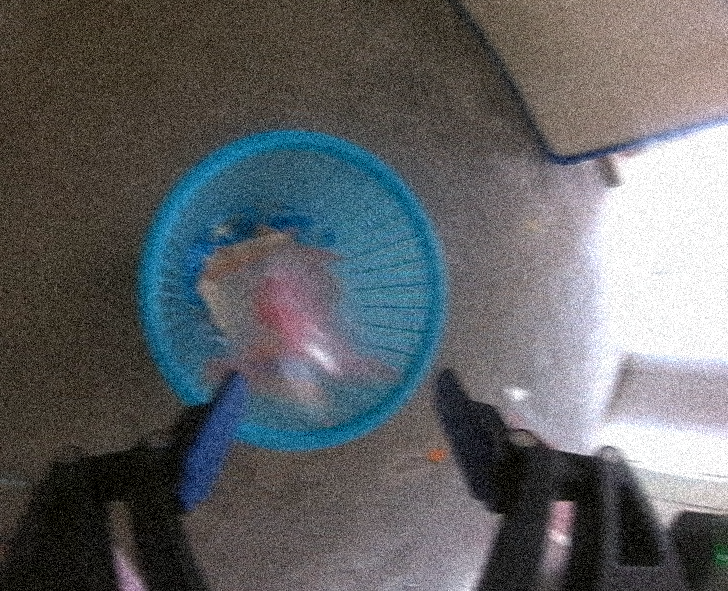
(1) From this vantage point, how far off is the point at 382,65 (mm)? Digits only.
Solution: 544
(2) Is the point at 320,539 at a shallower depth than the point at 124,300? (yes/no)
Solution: No
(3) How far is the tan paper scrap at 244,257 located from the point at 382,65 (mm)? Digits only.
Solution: 501
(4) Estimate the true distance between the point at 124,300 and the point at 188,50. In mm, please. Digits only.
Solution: 411
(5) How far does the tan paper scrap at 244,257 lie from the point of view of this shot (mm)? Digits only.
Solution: 334
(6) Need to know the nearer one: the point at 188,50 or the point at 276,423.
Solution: point at 276,423
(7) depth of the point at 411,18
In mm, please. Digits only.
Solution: 597
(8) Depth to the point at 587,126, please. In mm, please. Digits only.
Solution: 681
